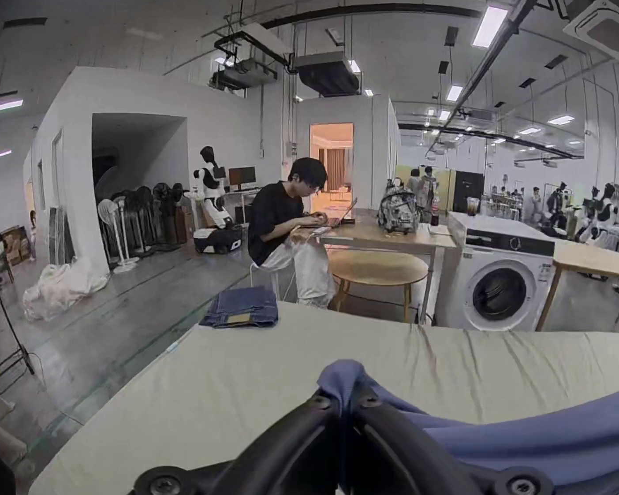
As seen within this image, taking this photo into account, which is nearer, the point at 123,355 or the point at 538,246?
the point at 538,246

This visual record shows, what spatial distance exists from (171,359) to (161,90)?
4.679 metres

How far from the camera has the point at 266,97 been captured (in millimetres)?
5489

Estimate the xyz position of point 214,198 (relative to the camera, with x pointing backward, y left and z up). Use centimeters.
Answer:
(-348.0, 138.8, 72.9)

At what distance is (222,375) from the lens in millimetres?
602

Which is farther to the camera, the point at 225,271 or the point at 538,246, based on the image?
the point at 225,271

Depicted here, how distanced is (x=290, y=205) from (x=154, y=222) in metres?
3.730

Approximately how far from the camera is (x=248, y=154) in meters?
5.709

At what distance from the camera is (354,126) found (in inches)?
225.06

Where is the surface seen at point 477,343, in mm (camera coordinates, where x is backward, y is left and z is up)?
(-672, -560, -314)

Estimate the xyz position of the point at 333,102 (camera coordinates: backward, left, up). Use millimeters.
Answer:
(-5729, -522, 3681)

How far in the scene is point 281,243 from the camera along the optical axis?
1618 millimetres

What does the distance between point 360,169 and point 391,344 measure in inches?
226.82

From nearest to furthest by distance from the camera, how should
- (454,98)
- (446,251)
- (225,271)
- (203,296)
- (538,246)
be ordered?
(538,246) < (446,251) < (203,296) < (225,271) < (454,98)

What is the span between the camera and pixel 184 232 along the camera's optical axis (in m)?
4.317

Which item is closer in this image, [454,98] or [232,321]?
[232,321]

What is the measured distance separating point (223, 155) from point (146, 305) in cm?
375.7

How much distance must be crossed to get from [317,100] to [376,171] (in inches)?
95.75

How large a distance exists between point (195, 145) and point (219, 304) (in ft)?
14.703

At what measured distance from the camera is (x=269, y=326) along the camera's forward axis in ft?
2.720

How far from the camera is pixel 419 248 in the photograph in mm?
1355

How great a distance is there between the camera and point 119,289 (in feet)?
8.388

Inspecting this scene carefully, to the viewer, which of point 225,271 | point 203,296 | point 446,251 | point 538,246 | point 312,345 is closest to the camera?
point 312,345
